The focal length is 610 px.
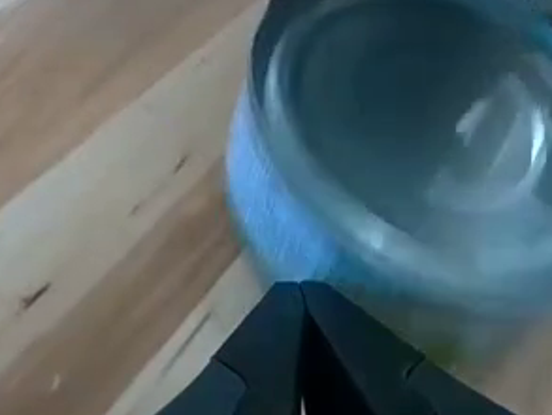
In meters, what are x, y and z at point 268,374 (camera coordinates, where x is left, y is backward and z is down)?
(0.001, -0.070, 0.019)

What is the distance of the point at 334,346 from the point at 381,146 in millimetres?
44

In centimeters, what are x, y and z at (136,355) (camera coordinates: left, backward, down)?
(2.6, -11.4, 2.8)

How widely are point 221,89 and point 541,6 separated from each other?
101 millimetres

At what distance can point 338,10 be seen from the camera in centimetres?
12.3

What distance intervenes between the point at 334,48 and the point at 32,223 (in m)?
0.07

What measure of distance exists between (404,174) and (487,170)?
0.02 metres

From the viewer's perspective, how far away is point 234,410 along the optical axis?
6.1 centimetres

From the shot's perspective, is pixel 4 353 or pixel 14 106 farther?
pixel 14 106

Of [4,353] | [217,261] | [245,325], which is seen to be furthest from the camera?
[217,261]

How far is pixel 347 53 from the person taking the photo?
12.0 centimetres

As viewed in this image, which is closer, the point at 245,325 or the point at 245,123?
the point at 245,325

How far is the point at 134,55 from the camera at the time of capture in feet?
0.50

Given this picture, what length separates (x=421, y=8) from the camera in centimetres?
12.9

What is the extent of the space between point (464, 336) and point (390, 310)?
0.02 meters

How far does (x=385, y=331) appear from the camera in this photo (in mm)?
85

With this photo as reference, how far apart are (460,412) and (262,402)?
0.79 inches

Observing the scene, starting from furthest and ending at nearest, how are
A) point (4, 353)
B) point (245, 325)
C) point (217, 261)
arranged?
point (217, 261), point (4, 353), point (245, 325)

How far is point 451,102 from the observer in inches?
4.68

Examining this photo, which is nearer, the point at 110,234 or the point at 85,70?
the point at 110,234

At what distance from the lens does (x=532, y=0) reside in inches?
7.16

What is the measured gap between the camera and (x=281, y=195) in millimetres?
105

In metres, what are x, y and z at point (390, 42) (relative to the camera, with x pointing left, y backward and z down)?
(-0.023, -0.123, -0.033)
